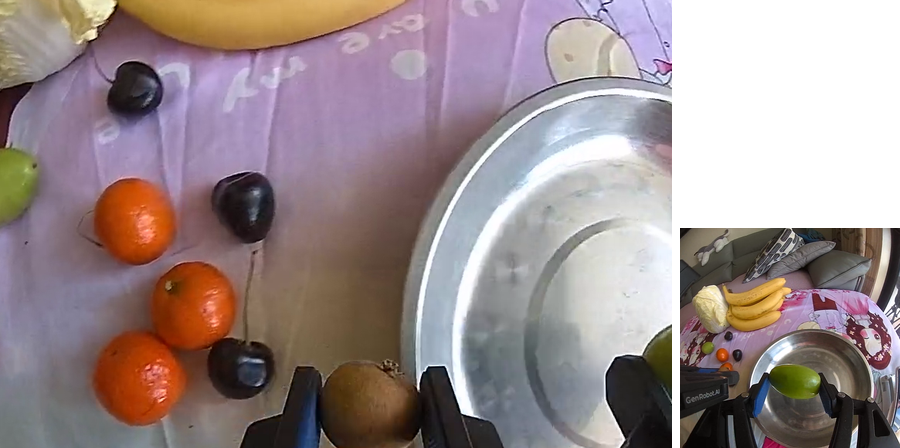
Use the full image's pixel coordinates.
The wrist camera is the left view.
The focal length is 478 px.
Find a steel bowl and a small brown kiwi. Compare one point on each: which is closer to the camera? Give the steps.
Steel bowl: pixel (523, 163), depth ≈ 19.1 cm
Small brown kiwi: pixel (372, 410), depth ≈ 10.2 cm
Comparison: 10.2 < 19.1
Closer: small brown kiwi
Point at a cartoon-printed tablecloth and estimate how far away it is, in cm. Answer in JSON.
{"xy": [330, 101], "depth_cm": 20.5}
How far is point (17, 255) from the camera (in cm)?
19.2
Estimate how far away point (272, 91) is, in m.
0.207
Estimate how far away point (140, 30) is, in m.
0.207
